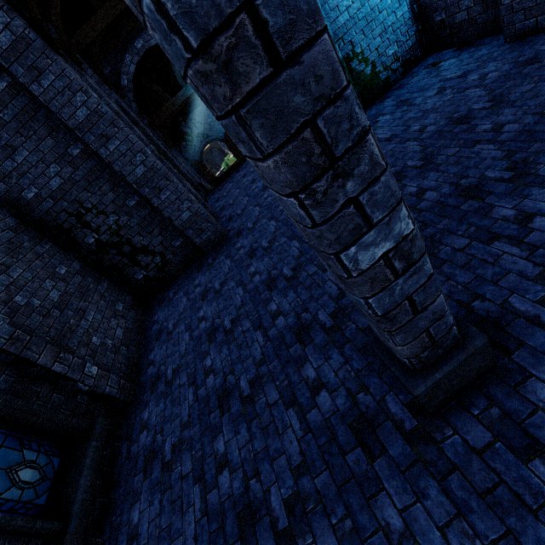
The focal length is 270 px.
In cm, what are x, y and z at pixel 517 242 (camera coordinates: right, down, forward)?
(261, -32, 290)

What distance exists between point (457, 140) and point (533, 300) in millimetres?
3340

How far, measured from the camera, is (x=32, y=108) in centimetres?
577

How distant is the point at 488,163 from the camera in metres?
3.86

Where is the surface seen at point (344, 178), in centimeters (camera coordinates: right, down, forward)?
(33, -43, 124)

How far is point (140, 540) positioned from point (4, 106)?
8088 mm

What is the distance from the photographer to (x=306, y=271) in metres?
4.75

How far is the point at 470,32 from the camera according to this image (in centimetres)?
653

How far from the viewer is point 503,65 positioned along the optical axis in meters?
5.20

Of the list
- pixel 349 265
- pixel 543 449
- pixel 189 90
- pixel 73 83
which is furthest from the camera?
pixel 189 90

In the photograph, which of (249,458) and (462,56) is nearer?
(249,458)

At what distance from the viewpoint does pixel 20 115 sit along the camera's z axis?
18.9 ft

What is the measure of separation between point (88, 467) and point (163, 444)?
106 centimetres

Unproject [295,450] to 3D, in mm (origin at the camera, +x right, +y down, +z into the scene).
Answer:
(240, 1894, 2893)

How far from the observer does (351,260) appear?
1470 mm

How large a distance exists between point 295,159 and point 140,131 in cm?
940

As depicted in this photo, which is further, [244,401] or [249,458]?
[244,401]

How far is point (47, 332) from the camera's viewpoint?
4934mm

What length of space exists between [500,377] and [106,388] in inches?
229

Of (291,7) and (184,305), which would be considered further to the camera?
(184,305)

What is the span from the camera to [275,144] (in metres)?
1.10

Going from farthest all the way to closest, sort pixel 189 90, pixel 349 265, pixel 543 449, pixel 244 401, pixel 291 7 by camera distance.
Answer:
pixel 189 90 → pixel 244 401 → pixel 543 449 → pixel 349 265 → pixel 291 7

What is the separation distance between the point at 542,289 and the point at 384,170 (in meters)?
2.36
